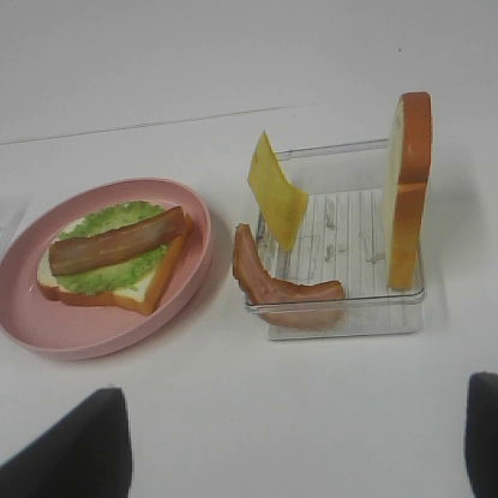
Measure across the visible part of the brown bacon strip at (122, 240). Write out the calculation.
Real span ≈ 12.1 cm
Edges: (49, 263), (183, 223)
Apparent span = √((183 - 49)² + (263 - 223)²) = 140 px
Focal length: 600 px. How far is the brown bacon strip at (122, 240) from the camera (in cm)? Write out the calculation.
Depth = focal length × real span / apparent span = 600 × 12.1 / 140 = 51.9 cm
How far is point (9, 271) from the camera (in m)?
0.549
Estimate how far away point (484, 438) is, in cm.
10.8
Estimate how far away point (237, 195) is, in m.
0.594
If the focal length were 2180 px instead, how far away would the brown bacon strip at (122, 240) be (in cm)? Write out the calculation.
Depth = focal length × real span / apparent span = 2180 × 12.1 / 140 = 188.4 cm
